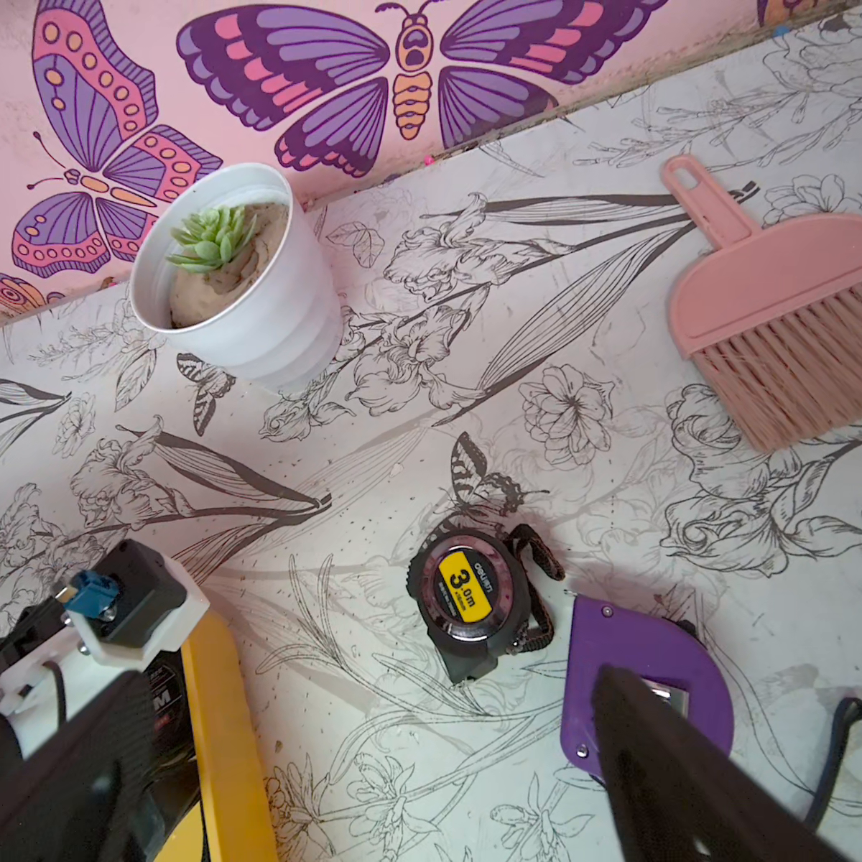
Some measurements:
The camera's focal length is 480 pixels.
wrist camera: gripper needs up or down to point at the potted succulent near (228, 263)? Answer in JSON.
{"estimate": "up"}
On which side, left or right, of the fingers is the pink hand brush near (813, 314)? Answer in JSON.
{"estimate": "right"}
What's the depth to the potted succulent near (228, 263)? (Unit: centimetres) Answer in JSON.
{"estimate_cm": 31.9}
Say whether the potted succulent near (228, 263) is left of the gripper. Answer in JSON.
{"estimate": true}
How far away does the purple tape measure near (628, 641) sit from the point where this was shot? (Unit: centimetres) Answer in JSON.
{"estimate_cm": 22.1}
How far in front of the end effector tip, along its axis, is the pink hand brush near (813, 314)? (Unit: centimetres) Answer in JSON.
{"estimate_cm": 19.7}
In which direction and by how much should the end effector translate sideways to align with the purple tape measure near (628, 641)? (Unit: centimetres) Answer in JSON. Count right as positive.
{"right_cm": 11.6}
